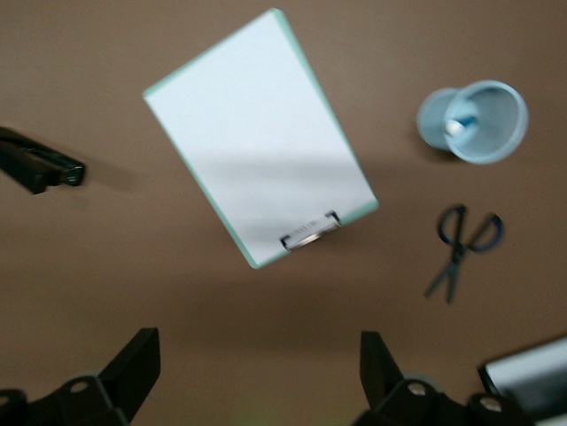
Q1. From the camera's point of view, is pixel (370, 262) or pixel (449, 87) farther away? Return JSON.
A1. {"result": "pixel (370, 262)"}

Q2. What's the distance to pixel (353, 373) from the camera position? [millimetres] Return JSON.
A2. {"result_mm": 599}

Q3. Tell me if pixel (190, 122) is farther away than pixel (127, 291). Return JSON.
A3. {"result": false}

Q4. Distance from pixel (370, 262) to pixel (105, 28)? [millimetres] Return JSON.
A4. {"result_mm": 509}

